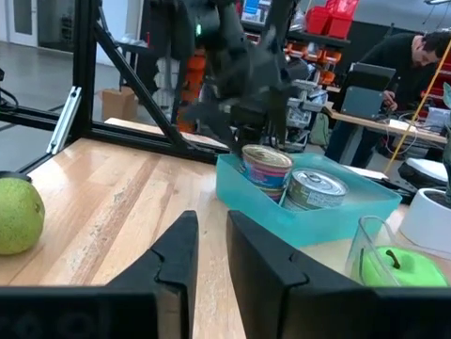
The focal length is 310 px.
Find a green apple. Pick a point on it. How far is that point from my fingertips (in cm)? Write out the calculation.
Where the fingertips would meet: at (210, 223), depth ≈ 10.9 cm
Green apple: at (412, 267), depth ≈ 27.3 cm
Ahead = object depth − fingertip depth = 27.3 − 10.9 = 16.4 cm
Right of the fingertips ≈ 19.9 cm
Down from the fingertips ≈ 6.8 cm
Distance = √(ahead² + right² + down²) = √(16.4² + 19.9² + 6.8²) = 26.7 cm
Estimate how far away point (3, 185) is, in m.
0.313
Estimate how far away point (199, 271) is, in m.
0.351
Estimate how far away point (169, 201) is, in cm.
48.6
